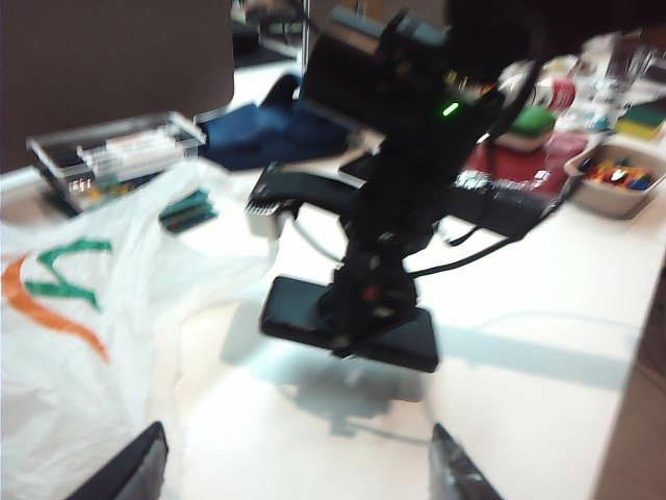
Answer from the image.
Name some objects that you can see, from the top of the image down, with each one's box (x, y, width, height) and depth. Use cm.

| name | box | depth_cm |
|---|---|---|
| dark blue cloth | [199, 75, 151, 96] | 69.3 |
| clear plastic tray | [27, 111, 178, 102] | 52.0 |
| beige plastic bowl | [564, 135, 102, 84] | 64.0 |
| white plastic bag | [2, 160, 272, 340] | 24.7 |

